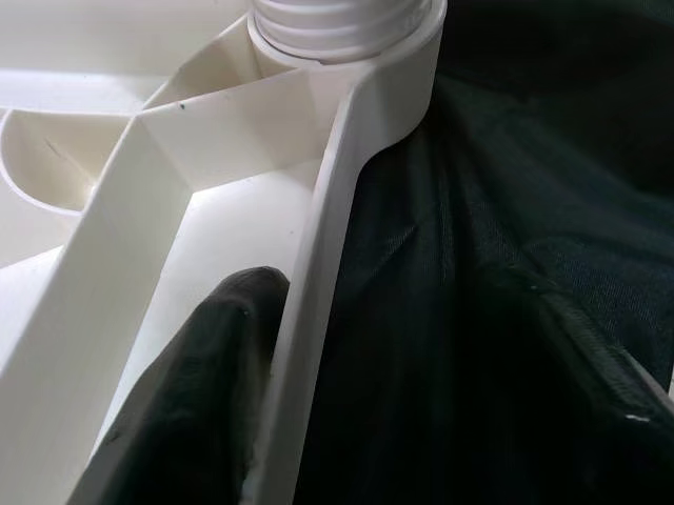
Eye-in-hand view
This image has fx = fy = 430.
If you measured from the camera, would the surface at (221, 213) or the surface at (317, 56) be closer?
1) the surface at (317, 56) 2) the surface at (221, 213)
1

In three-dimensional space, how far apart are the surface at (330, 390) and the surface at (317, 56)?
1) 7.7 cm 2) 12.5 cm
1

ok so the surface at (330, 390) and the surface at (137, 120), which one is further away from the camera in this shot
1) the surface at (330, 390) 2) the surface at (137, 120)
2

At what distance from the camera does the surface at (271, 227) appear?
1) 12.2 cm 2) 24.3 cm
1

